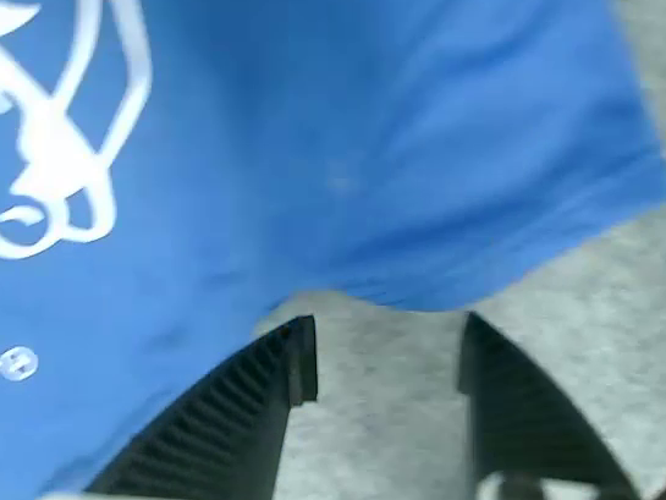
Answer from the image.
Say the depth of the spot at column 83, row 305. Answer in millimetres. approx. 201 millimetres
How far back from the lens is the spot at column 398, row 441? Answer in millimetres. approx. 243 millimetres
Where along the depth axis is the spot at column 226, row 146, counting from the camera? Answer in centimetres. approx. 16.7 centimetres
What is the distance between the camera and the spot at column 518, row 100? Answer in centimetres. approx. 15.9 centimetres
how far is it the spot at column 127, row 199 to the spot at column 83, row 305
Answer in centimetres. approx. 5.0 centimetres
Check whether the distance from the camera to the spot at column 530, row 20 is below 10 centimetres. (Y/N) N
